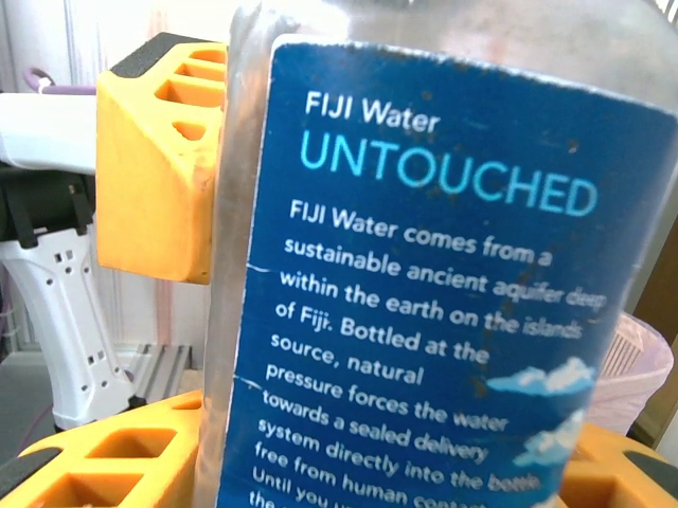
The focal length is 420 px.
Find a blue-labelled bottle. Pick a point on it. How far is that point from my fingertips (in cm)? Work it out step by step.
Where the fingertips would meet: pixel (339, 401), depth ≈ 9.4 cm
Blue-labelled bottle: pixel (446, 171), depth ≈ 4.0 cm
Ahead = object depth − fingertip depth = 4.0 − 9.4 = -5.4 cm
Right of the fingertips ≈ 1.0 cm
Down from the fingertips ≈ -4.2 cm
Total distance = √(ahead² + right² + down²) = √((-5.4)² + 1.0² + (-4.2)²) = 6.9 cm
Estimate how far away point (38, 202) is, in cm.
35.7
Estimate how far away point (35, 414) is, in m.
0.617
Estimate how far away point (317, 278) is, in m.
0.044
